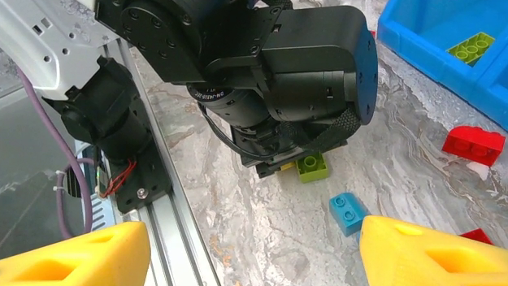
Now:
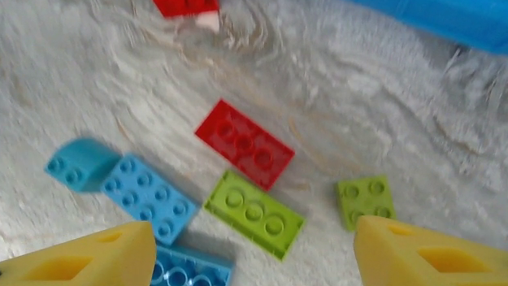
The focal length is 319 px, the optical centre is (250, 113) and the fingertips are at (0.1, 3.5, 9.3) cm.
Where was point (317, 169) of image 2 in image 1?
out of view
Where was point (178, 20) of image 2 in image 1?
[452, 157]
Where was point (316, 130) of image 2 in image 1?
out of view
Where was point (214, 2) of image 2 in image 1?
[491, 160]
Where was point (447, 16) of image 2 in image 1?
out of view
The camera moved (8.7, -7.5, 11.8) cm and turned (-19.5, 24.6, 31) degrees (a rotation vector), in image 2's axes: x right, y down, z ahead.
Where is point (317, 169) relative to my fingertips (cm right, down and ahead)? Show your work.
Same point in image 1: out of view, so can't triangulate
Depth by eye ≈ 22.6 cm
Right of the camera = (x − centre x) × depth ÷ focal length = (317 − 250) × 22.6 ÷ 319 = 4.7 cm
Down from the camera = (y − centre y) × depth ÷ focal length = (169 − 113) × 22.6 ÷ 319 = 4.0 cm
Offset = (right, down, depth) − fingertips = (4.7, 4.0, 22.6) − (0.1, 3.5, 9.3) = (4.6, 0.5, 13.3) cm
Between the fingers? no
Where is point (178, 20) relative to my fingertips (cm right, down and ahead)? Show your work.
Same point in image 1: (452, 157)
Lens distortion: small
Without the rotation = (452, 157) rotated by (19.5, -24.6, -31) degrees = (271, -14)
Disparity in x = 271 − 178 = 93 px
Pixels from centre = 271 − 250 = 21 px
Depth = (focal length × move right − pixels from centre × move ahead) ÷ disparity = (319 × 8.7 − 21 × 11.8) ÷ 93 = (2775.3 − 247.8) ÷ 93 = 2527.5 ÷ 93 = 27.2 cm
Right of the camera = (x − centre x) × depth ÷ focal length = (178 − 250) × 27.2 ÷ 319 = -6.1 cm
Down from the camera = (y − centre y) × depth ÷ focal length = (20 − 113) × 27.2 ÷ 319 = -7.9 cm
Offset = (right, down, depth) − fingertips = (-6.1, -7.9, 27.2) − (0.1, 3.5, 9.3) = (-6.2, -11.4, 17.9) cm
Between the fingers? no
